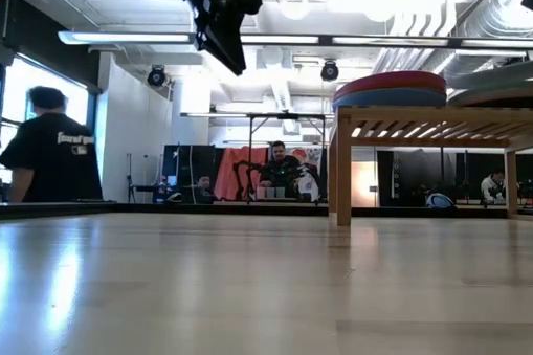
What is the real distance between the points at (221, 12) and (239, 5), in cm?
7.3
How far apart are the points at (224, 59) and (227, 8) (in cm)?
8.1
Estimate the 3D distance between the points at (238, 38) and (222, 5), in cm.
5.3
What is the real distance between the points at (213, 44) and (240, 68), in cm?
6.6
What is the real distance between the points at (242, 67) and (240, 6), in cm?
10.6
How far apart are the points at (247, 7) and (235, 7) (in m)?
0.07
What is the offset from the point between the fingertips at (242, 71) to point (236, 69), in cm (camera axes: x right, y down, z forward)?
-1.2, -0.5, 0.8
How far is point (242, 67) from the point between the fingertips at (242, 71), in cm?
1.6
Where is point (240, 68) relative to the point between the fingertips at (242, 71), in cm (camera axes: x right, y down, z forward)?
0.0, 0.0, -1.7
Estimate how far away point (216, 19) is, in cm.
48.1
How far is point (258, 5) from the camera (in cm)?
55.2
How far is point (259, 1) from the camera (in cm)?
52.9
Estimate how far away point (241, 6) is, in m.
0.55
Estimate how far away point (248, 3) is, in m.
0.54
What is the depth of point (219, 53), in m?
0.54
